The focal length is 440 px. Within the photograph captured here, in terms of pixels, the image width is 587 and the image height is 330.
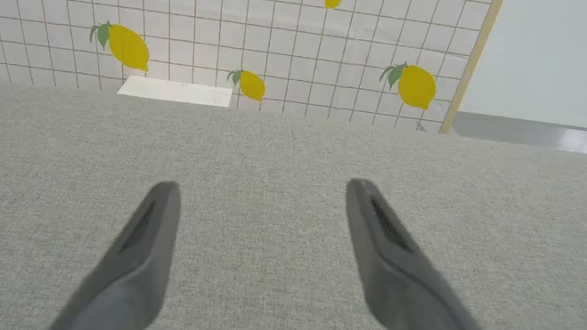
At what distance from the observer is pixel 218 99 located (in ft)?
2.84

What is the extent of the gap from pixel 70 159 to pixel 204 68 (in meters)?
0.63

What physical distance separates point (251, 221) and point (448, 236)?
0.410ft

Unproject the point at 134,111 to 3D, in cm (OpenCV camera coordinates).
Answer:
(-13.9, -4.8, 36.7)

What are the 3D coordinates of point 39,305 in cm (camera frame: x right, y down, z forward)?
(-11.9, 6.6, 19.0)

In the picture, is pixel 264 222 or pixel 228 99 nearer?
pixel 264 222

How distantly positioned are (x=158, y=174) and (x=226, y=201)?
0.05m

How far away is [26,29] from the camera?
818mm

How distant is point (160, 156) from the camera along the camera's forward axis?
305mm

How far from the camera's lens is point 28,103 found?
1.147 ft

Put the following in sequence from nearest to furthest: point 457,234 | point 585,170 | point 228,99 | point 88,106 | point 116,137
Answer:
1. point 457,234
2. point 116,137
3. point 88,106
4. point 585,170
5. point 228,99

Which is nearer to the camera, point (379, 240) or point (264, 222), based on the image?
point (379, 240)

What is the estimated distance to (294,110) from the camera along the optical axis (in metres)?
0.94

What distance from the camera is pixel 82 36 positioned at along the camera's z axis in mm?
832

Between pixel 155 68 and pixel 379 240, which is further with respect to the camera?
pixel 155 68

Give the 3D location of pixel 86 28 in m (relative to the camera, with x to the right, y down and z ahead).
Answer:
(-0.414, -0.278, 0.824)

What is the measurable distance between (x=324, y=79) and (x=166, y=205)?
839 millimetres

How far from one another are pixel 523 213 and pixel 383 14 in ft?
1.98

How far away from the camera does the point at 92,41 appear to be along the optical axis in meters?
0.84

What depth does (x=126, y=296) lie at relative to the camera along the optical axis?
0.240ft

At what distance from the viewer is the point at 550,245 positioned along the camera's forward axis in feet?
0.97

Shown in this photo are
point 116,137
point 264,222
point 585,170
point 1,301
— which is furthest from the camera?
point 585,170

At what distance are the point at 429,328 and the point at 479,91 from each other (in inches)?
46.48
